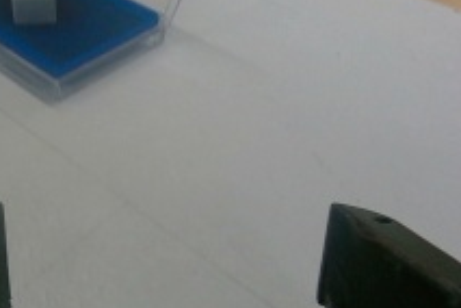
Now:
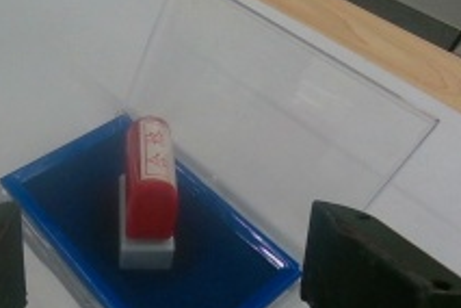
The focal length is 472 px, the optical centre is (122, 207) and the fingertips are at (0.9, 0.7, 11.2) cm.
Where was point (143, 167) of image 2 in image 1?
out of view
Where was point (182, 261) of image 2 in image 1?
[65, 15]
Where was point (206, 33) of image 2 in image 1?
out of view
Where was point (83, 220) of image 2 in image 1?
out of view
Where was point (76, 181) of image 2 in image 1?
out of view
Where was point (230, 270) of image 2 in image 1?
[103, 21]
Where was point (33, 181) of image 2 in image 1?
out of view
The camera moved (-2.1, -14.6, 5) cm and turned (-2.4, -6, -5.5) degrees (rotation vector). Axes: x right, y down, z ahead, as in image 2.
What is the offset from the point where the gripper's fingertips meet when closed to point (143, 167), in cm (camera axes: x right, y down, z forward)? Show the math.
In image 1: out of view, so can't triangulate
Depth ~ 18.2 cm
Right of the camera = (x - centre x) * depth / focal length = (143 - 122) * 18.2 / 472 = 0.8 cm
Down from the camera = (y - centre y) * depth / focal length = (167 - 207) * 18.2 / 472 = -1.5 cm
Offset = (right, down, depth) - fingertips = (0.8, -1.5, 18.2) - (0.9, 0.7, 11.2) = (-0.1, -2.2, 7.0) cm
Between the fingers? no
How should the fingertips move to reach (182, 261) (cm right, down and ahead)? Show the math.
In image 1: (65, 15)
Lens distortion: small
Without the rotation = (65, 15) rotated by (2.4, 6, 5.5) degrees = (134, -10)
Disparity in y = -10 - 261 = -271 px
Pixels from centre = -10 - 207 = -217 px
Depth = (focal length * move down - pixels from centre * move ahead) / disparity = (472 * (-14.6) - (-217) * 5) / (-271) = (-6891.2 - (-1085)) / (-271) = -5806.2 / (-271) = 21.4 cm
Right of the camera = (x - centre x) * depth / focal length = (182 - 122) * 21.4 / 472 = 2.7 cm
Down from the camera = (y - centre y) * depth / focal length = (261 - 207) * 21.4 / 472 = 2.4 cm
Offset = (right, down, depth) - fingertips = (2.7, 2.4, 21.4) - (0.9, 0.7, 11.2) = (1.8, 1.7, 10.2) cm
Between the fingers? no
